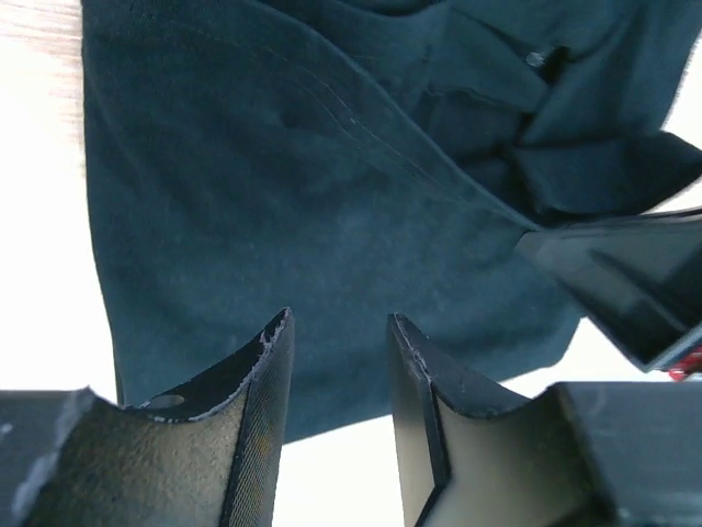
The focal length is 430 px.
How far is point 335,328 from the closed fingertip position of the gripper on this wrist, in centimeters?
7.1

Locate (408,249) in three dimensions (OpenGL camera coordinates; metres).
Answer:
(0.028, 0.008, -0.216)

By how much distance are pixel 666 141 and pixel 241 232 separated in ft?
0.733

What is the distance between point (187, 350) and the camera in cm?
18.0

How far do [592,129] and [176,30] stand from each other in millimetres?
196

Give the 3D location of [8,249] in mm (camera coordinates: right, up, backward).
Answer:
(-118, 6, -147)

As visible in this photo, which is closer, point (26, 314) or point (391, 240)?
point (26, 314)

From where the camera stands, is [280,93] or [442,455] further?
[280,93]

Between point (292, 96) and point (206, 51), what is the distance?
0.031m

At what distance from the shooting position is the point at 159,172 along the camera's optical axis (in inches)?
5.78

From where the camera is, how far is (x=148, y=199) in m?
0.150

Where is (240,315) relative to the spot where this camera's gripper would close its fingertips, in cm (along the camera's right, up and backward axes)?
(-4.5, -0.3, -3.9)

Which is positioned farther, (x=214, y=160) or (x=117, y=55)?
(x=214, y=160)

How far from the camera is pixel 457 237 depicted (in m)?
0.224

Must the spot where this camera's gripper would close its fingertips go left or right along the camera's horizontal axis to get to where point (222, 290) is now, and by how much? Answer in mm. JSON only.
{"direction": "left", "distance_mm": 50}

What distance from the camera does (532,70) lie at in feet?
0.609

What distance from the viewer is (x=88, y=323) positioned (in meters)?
0.170

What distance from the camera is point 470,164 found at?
19.8 centimetres

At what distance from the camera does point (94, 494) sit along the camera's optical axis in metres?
0.036

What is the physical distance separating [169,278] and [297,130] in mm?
74

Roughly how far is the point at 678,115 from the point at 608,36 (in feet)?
0.399

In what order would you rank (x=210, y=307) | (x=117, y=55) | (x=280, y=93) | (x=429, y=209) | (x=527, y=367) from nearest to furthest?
(x=117, y=55) → (x=280, y=93) → (x=210, y=307) → (x=429, y=209) → (x=527, y=367)

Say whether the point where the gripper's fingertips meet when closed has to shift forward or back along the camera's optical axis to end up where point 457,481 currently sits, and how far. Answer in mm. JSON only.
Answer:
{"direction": "back", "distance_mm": 87}

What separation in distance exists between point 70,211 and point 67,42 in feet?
0.178

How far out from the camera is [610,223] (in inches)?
7.28

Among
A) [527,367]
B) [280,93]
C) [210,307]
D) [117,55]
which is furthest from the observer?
[527,367]

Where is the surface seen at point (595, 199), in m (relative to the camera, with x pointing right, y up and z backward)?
(0.114, 0.031, -0.201)
